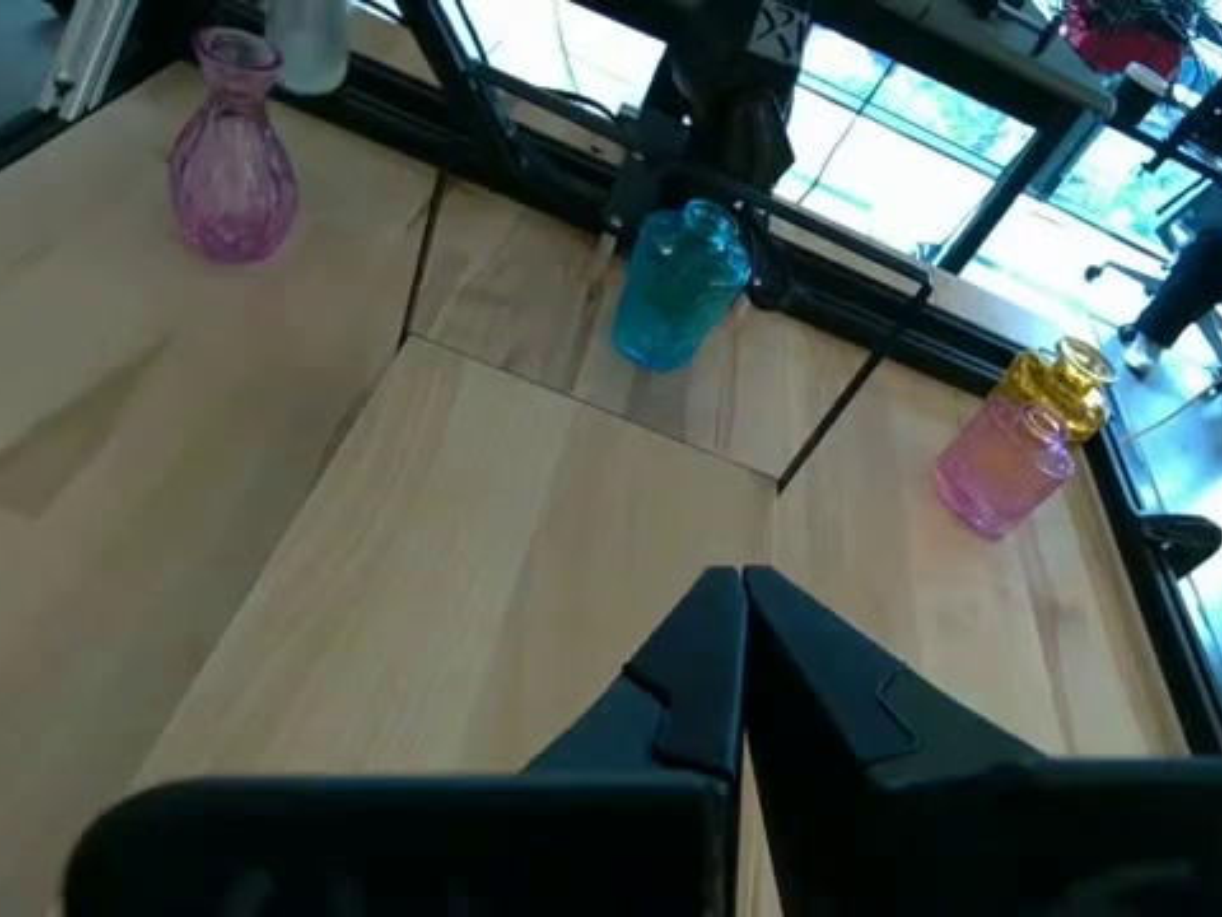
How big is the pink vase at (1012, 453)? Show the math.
True size ≈ 8.7 cm
Edge pixels: (953, 513), (1052, 414)
Size in pixels = sqrt((1052 - 953)^2 + (513 - 414)^2) = 140 px
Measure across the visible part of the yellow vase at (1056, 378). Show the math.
True size ≈ 6.7 cm
Edge pixels: (1019, 355), (1105, 408)
Size in pixels = sqrt((1105 - 1019)^2 + (408 - 355)^2) = 101 px
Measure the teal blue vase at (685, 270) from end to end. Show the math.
True size ≈ 10.5 cm
Edge pixels: (639, 365), (717, 207)
Size in pixels = sqrt((717 - 639)^2 + (365 - 207)^2) = 176 px
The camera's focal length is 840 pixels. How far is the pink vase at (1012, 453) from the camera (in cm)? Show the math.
Distance from the camera = focal length * true size / size in pixels = 840 * 8.7 / 140 = 52.2 cm
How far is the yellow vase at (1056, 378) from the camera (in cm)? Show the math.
Distance from the camera = focal length * true size / size in pixels = 840 * 6.7 / 101 = 55.7 cm
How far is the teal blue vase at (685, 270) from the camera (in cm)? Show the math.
Distance from the camera = focal length * true size / size in pixels = 840 * 10.5 / 176 = 50.1 cm
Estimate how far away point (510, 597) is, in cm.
32.3
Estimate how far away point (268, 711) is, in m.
0.260
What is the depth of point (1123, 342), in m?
3.158
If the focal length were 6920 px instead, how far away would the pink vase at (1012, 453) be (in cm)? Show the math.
Distance from the camera = focal length * true size / size in pixels = 6920 * 8.7 / 140 = 430.0 cm
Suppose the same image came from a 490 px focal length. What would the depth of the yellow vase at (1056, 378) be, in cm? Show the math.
Distance from the camera = focal length * true size / size in pixels = 490 * 6.7 / 101 = 32.5 cm
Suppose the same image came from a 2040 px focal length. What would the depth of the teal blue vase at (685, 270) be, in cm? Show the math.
Distance from the camera = focal length * true size / size in pixels = 2040 * 10.5 / 176 = 121.7 cm
